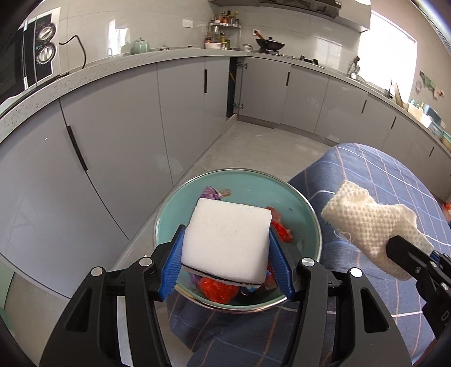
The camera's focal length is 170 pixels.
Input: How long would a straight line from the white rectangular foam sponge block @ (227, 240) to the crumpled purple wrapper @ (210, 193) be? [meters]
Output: Just about 0.183 meters.
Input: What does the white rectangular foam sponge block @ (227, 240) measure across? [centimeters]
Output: It measures about 5.5 centimeters.
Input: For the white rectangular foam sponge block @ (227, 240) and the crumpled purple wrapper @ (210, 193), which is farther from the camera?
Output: It would be the crumpled purple wrapper.
